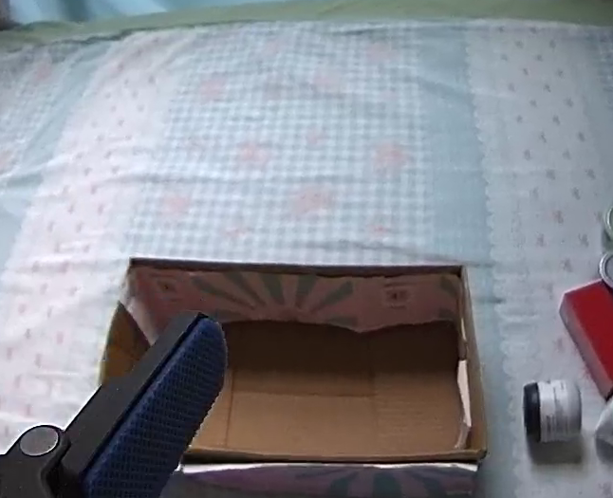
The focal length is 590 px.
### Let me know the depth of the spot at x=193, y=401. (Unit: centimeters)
11.4 cm

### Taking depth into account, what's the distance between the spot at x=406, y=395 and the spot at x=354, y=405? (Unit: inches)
1.9 in

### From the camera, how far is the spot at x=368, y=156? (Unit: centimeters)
69.7 cm

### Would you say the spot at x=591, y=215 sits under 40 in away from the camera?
yes

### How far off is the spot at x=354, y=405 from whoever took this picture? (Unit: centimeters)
53.5 cm

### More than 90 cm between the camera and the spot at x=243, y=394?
no

